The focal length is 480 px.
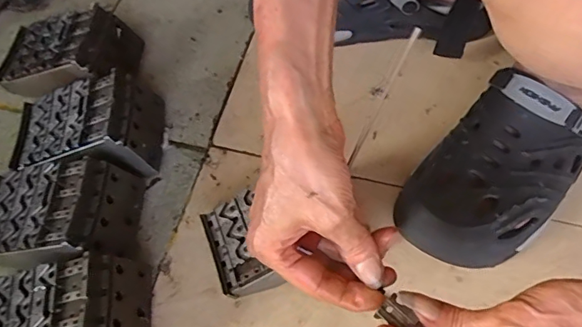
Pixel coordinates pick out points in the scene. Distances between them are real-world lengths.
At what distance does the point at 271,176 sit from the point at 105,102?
241mm

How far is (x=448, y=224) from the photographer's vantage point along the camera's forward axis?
1.285 ft

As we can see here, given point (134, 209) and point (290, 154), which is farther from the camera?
point (134, 209)

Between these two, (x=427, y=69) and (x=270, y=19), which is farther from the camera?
(x=427, y=69)

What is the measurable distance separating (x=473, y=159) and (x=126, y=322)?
31.5 cm

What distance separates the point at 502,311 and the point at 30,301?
0.337 metres

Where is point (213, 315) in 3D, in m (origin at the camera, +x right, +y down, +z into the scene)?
(-0.067, 0.131, 0.410)

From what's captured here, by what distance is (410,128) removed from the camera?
0.511 meters

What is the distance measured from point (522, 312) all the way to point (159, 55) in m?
0.460

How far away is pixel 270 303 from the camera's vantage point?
41.4 centimetres

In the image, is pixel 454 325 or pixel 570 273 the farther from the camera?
pixel 570 273

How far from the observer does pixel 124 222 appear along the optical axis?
0.426 meters

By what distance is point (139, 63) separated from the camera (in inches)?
21.47

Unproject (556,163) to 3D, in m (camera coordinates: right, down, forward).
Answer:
(0.226, 0.000, 0.407)

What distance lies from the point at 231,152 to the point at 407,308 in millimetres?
265

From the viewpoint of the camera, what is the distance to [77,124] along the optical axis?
0.449 metres

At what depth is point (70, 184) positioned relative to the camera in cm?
41.2

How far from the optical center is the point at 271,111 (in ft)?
0.941

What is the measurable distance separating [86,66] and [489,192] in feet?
1.292

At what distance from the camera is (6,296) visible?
0.384 metres

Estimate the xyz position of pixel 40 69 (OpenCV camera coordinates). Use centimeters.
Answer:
(-25.2, -9.5, 49.2)

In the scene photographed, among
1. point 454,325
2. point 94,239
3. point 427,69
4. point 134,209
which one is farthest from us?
point 427,69

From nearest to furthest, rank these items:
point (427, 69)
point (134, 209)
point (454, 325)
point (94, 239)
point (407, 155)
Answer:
point (454, 325) < point (94, 239) < point (134, 209) < point (407, 155) < point (427, 69)
